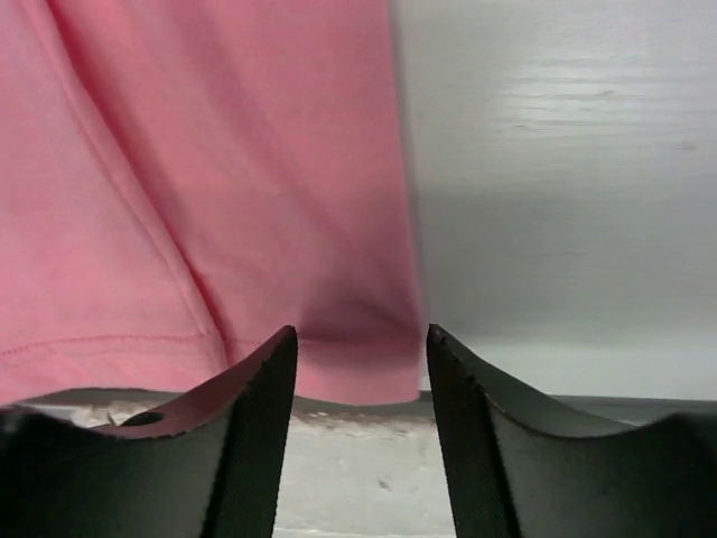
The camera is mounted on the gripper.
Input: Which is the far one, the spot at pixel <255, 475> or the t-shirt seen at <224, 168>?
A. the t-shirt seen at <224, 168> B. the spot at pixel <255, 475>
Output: A.
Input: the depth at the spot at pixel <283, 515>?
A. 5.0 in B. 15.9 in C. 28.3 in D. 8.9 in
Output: D.
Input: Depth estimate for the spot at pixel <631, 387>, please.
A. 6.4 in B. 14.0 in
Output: A.
